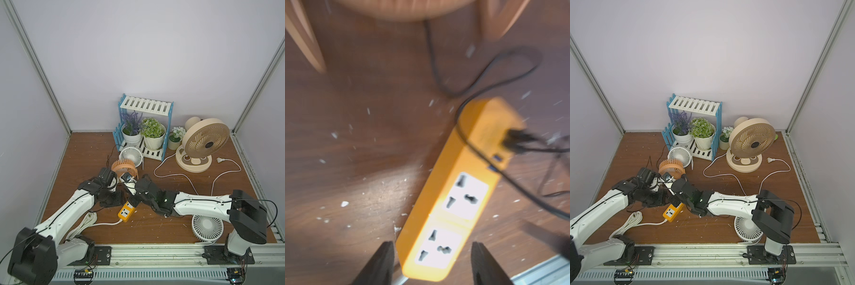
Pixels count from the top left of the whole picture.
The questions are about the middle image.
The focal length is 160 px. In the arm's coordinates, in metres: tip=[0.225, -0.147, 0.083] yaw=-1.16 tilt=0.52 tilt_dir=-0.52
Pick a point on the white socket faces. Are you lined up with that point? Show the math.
White socket faces: at (465, 197)
Spot straight below the gripper: (402, 195)
Error right in the picture ≈ 0.050 m
Error up in the picture ≈ 0.002 m
Picture right, in the arm's axes = (cos(yaw), sin(yaw)) = (cos(-1.16), sin(-1.16)) = (0.399, -0.917)
Picture up, in the arm's axes = (-sin(yaw), cos(yaw)) = (0.917, 0.399)
Move = error right * picture right + error up * picture up = 0.050 * (0.399, -0.917) + 0.002 * (0.917, 0.399) = (0.022, -0.045) m
Goal = tip + move = (0.225, -0.147) + (0.022, -0.045) = (0.247, -0.192) m
Distance to move = sqrt(0.022^2 + (-0.045)^2) = 0.050 m
Lined up (within 0.02 m)? 0.050 >= 0.02, so no
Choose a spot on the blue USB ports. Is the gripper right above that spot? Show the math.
Blue USB ports: at (497, 158)
Spot straight below the gripper: (402, 195)
Error right in the picture ≈ 0.081 m
Error up in the picture ≈ 0.035 m
Picture right, in the arm's axes = (cos(yaw), sin(yaw)) = (cos(-1.16), sin(-1.16)) = (0.399, -0.917)
Picture up, in the arm's axes = (-sin(yaw), cos(yaw)) = (0.917, 0.399)
Move = error right * picture right + error up * picture up = 0.081 * (0.399, -0.917) + 0.035 * (0.917, 0.399) = (0.064, -0.060) m
Goal = tip + move = (0.225, -0.147) + (0.064, -0.060) = (0.289, -0.207) m
Distance to move = sqrt(0.064^2 + (-0.060)^2) = 0.088 m
Lined up (within 0.02 m)? 0.088 >= 0.02, so no
